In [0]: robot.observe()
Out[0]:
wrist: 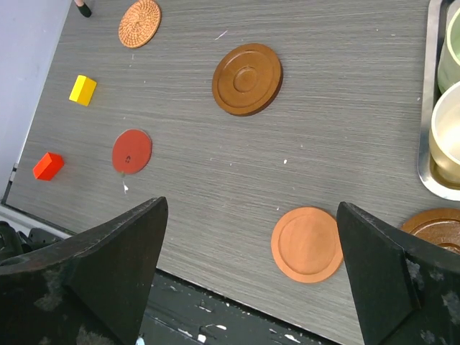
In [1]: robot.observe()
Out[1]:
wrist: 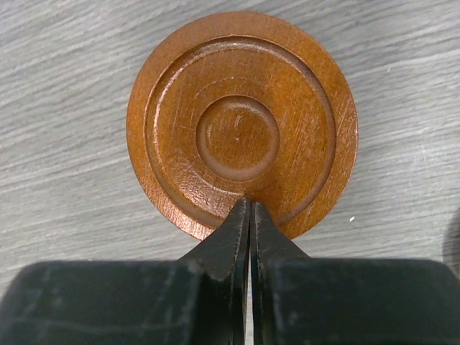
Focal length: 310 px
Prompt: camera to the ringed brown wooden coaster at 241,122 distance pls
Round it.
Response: 0.14 metres

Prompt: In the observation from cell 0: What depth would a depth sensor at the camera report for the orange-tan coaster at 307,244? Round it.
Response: 0.37 metres

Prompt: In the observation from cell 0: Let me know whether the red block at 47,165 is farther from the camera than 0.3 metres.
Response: yes

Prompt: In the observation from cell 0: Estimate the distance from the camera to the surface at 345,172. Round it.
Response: 0.37 metres

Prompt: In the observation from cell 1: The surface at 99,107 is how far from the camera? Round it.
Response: 0.17 metres

